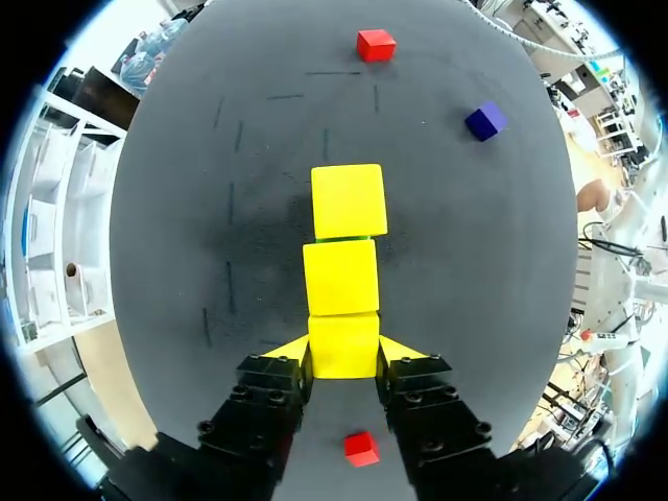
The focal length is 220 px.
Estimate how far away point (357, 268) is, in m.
0.090
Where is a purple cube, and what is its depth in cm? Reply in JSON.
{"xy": [485, 122], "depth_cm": 15.3}
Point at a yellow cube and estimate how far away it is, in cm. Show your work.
Location: (349, 193)
Opposite edges: (313, 203), (383, 198)
Apparent size = sqrt((383 - 313)^2 + (203 - 198)^2) = 70 px
True size: about 2.9 cm
Distance = focal length * true size / apparent size = 220 * 2.9 / 70 = 9.1 cm
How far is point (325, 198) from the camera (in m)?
0.089
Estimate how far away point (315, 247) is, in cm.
8.9
